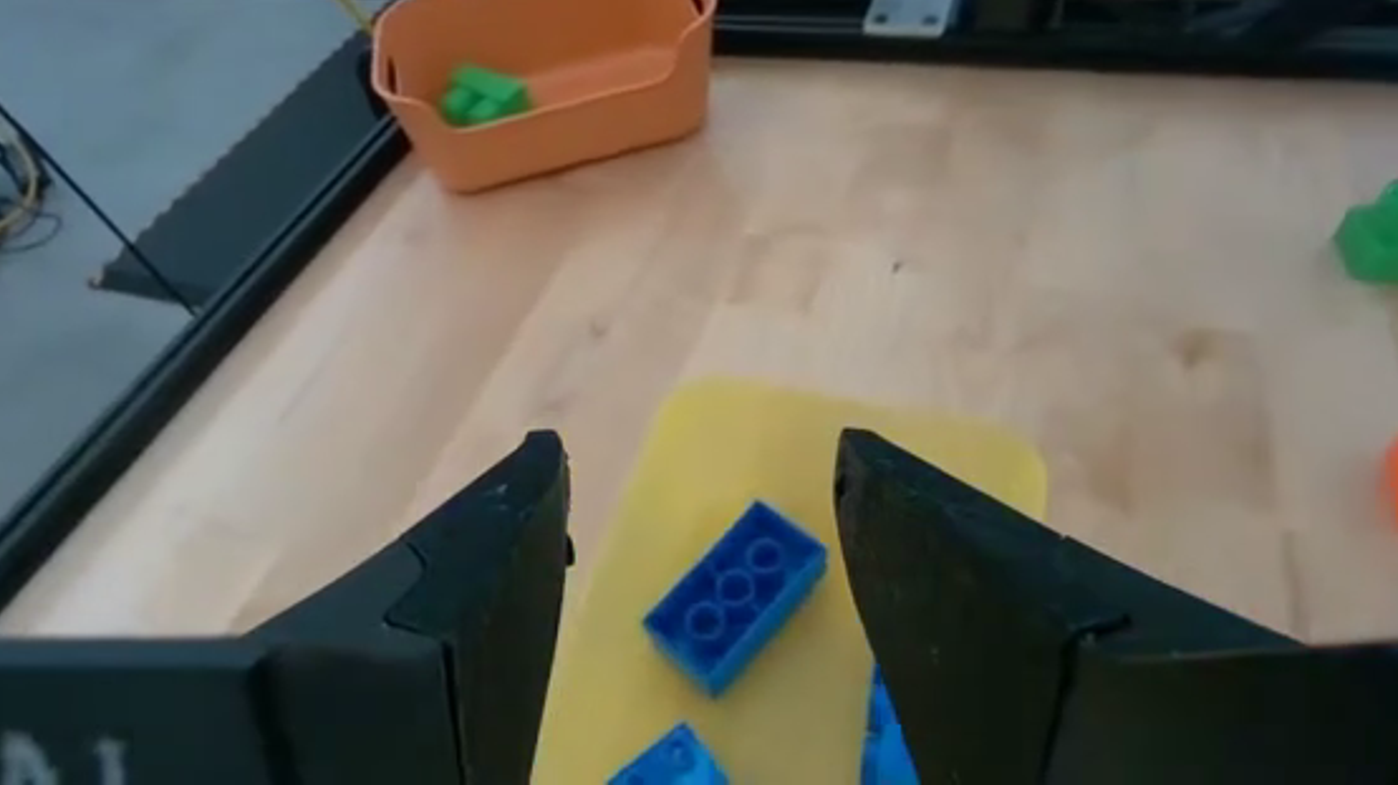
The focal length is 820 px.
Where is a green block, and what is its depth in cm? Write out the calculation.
Position in the image: (1384, 228)
Edges: (1380, 198), (1380, 281)
Apparent size = 281 - 198 = 83 px
Physical size ~ 3.5 cm
Distance from the camera = focal length * physical size / apparent size = 820 * 3.5 / 83 = 34.6 cm
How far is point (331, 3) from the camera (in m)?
3.042
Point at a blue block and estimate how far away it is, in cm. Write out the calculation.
Position in the image: (733, 599)
Edges: (676, 661), (801, 532)
Apparent size = sqrt((801 - 676)**2 + (661 - 532)**2) = 180 px
Physical size ~ 6.5 cm
Distance from the camera = focal length * physical size / apparent size = 820 * 6.5 / 180 = 29.6 cm
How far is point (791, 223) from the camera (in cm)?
44.3
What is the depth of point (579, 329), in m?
0.418
